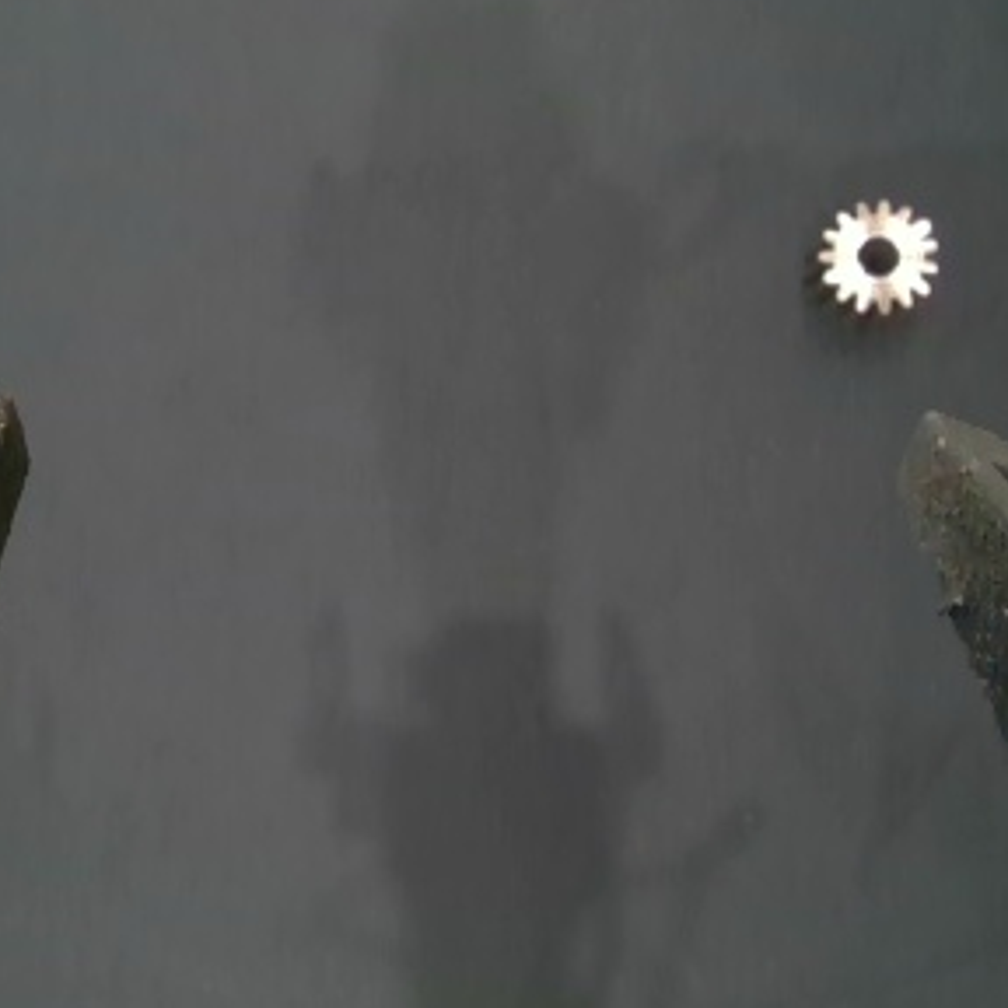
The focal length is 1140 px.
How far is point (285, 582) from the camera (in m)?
0.445
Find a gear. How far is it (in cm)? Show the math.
Pixel: (880, 267)
Opposite edges: (820, 257), (929, 257)
Apparent size = 929 - 820 = 109 px
Real size: about 3.8 cm
Distance = focal length * real size / apparent size = 1140 * 3.8 / 109 = 39.7 cm
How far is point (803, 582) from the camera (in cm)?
42.5
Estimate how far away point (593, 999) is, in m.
0.419
